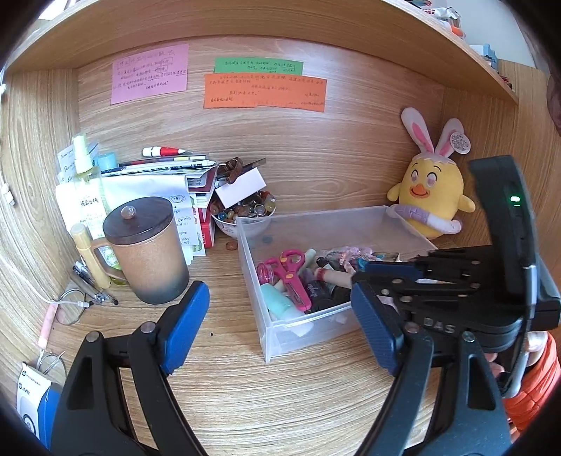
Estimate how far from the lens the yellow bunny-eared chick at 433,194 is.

Approximately 0.331 m.

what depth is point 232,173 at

It's about 0.293 m away.

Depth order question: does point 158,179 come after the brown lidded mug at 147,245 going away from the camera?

Yep

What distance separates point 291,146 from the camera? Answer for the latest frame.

Looks like 0.371 m.

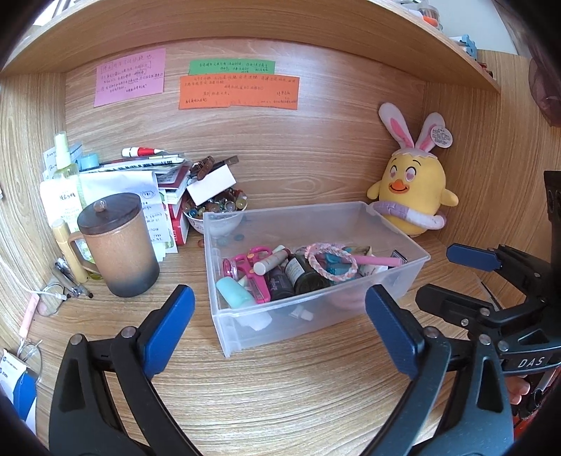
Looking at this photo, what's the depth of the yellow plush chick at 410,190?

It's roughly 0.342 m from the lens.

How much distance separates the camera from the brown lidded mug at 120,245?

Around 0.187 m.

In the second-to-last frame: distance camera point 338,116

It's 0.354 m away.

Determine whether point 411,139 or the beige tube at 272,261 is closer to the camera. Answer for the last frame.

the beige tube at 272,261

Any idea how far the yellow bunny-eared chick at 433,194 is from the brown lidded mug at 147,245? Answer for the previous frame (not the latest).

Close to 0.454 m.

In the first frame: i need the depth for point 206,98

I'd say 0.293 m.

